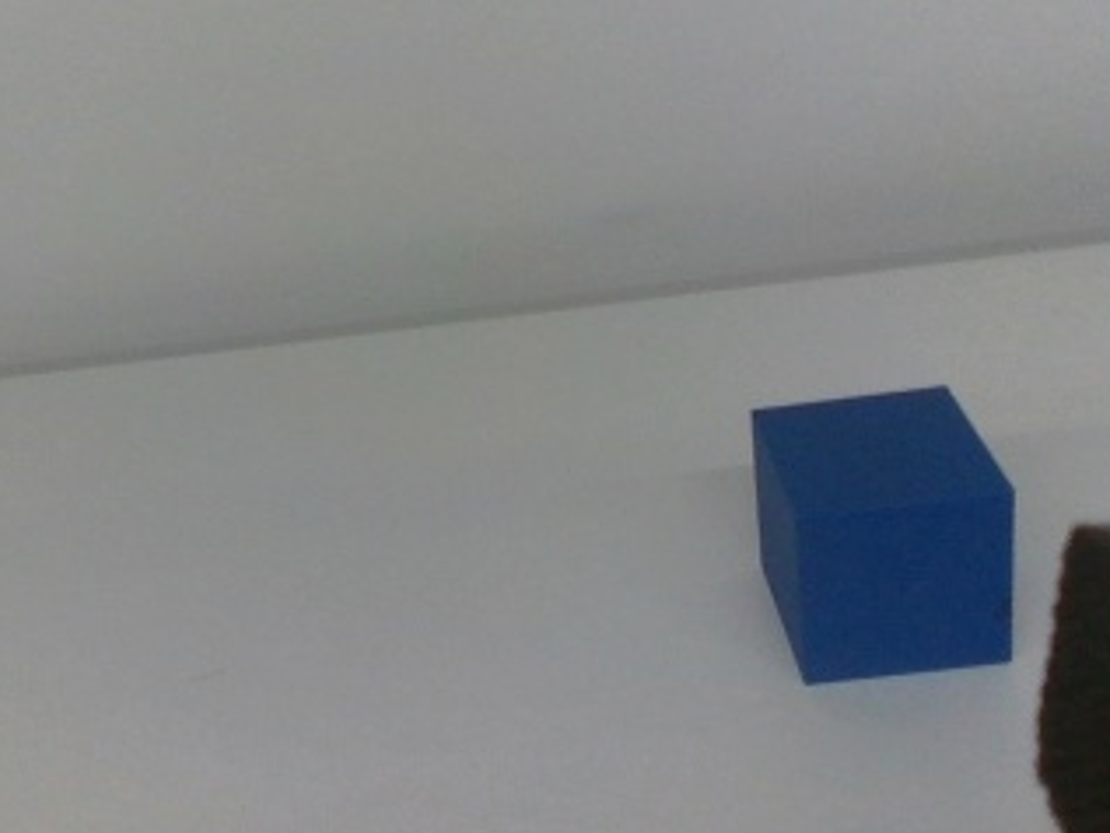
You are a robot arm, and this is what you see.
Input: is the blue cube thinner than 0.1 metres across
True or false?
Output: True
